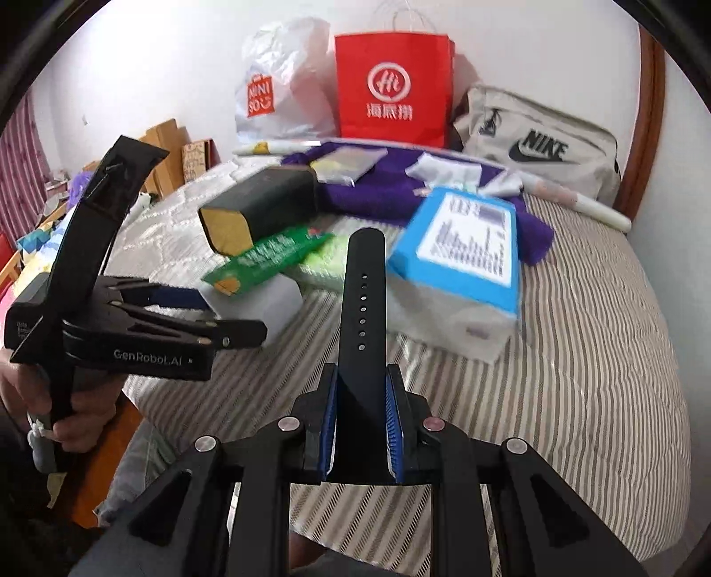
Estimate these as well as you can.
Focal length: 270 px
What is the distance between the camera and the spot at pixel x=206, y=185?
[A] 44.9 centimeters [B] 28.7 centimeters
[A]

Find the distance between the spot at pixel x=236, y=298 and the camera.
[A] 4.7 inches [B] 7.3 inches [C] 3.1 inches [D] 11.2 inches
[B]

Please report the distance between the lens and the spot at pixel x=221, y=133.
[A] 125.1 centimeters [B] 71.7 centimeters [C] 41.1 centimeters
[B]

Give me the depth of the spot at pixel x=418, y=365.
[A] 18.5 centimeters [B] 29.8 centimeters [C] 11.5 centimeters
[A]

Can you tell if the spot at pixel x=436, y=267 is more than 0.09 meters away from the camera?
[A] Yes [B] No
[A]

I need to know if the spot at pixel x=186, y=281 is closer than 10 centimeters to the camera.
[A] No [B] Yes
[A]

